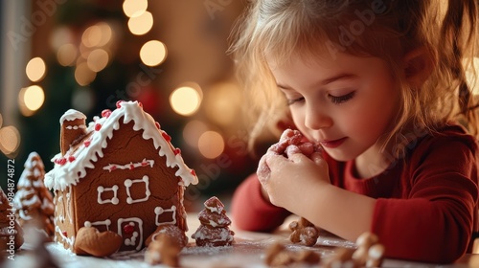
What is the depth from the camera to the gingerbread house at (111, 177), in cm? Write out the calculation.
Edge pixels: (43, 181), (198, 181)
True size parallel to the image plane ≈ 25.3 cm
Size in pixels = 198 - 43 = 155 px
Focal length ≈ 580 px
Distance from the camera = focal length * true size / size in pixels = 580 * 25.3 / 155 = 94.7 cm
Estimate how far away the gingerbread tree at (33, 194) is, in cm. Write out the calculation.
Edge pixels: (33, 152), (33, 225)
True size parallel to the image plane ≈ 13.5 cm
Size in pixels = 225 - 152 = 73 px
Distance from the camera = focal length * true size / size in pixels = 580 * 13.5 / 73 = 107.3 cm
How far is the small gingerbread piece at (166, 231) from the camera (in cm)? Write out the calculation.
Edge pixels: (146, 240), (187, 241)
True size parallel to the image plane ≈ 6.8 cm
Size in pixels = sqrt((187 - 146)^2 + (241 - 240)^2) = 41 px
Distance from the camera = focal length * true size / size in pixels = 580 * 6.8 / 41 = 96.2 cm
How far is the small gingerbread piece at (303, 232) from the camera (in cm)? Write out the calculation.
Edge pixels: (289, 235), (319, 235)
True size parallel to the image plane ≈ 5.4 cm
Size in pixels = 319 - 289 = 30 px
Distance from the camera = focal length * true size / size in pixels = 580 * 5.4 / 30 = 104.4 cm
